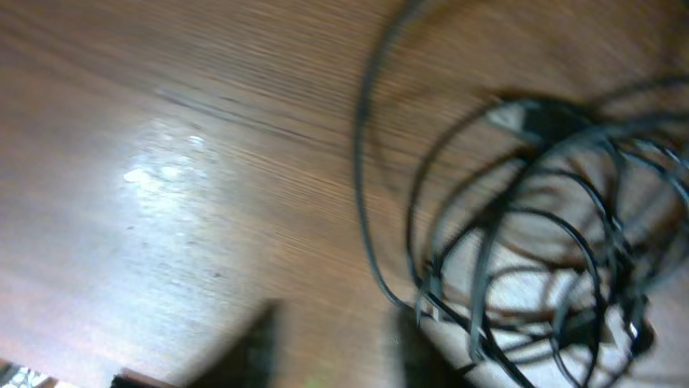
Compared with the point at 464,310, is the point at 387,91 closer to the camera? Answer yes or no.
Answer: yes
Say the depth of the point at 521,196. Answer in mm. Answer in a sentence.
Answer: Looking through the camera, the point at 521,196 is about 171 mm away.
In this image, which is closer: the point at 630,343 or the point at 507,114? Answer in a sentence.
Answer: Between the point at 507,114 and the point at 630,343, the nearer to the camera turns out to be the point at 507,114.
Who is nearer to the camera, the point at 616,42 or the point at 488,205? Answer in a sentence.
Answer: Between the point at 488,205 and the point at 616,42, the nearer to the camera turns out to be the point at 616,42.
